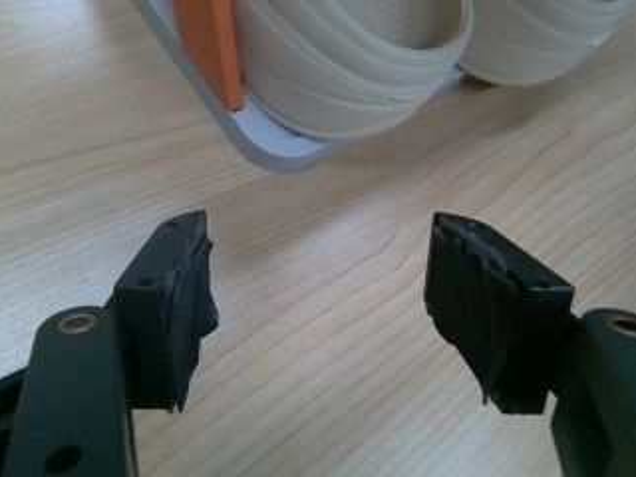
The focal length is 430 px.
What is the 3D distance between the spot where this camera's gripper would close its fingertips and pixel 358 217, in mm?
84

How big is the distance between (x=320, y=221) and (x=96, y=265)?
90 millimetres

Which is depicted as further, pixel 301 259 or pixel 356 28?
pixel 301 259

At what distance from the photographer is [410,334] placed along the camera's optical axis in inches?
7.12

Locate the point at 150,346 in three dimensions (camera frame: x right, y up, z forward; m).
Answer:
(-0.029, -0.019, 0.071)

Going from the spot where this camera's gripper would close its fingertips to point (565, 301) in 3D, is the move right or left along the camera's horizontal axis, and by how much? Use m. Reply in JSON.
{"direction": "right", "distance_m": 0.041}

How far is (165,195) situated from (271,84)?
0.196ft

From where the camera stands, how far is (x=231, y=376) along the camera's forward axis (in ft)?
0.484

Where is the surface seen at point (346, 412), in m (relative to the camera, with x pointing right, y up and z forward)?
(0.010, -0.063, 0.159)

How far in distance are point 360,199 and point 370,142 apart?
0.110 feet

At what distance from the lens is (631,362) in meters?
0.063

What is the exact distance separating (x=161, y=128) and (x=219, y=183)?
34 millimetres

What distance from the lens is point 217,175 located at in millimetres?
174

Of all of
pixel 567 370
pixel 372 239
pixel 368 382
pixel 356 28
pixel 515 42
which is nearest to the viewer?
pixel 567 370

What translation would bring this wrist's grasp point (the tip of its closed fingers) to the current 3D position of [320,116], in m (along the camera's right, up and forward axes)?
(0.002, 0.049, 0.056)

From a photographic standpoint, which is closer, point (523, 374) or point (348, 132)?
point (523, 374)

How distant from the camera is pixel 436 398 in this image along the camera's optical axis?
174 millimetres

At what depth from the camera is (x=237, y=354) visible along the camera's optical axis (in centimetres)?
15.1

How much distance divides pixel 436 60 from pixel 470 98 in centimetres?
10.6

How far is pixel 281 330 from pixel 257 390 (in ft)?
0.076

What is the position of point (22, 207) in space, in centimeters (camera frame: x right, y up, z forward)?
(-10.3, 1.1, 14.1)

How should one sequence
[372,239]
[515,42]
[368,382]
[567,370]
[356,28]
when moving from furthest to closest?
[515,42] → [372,239] → [368,382] → [356,28] → [567,370]

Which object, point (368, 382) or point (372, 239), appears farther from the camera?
point (372, 239)

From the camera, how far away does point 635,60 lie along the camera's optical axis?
33.8 cm

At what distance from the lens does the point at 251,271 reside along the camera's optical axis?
164 mm

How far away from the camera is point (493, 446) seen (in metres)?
0.177

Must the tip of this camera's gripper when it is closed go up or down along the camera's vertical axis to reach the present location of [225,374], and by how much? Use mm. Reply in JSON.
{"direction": "down", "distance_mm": 45}
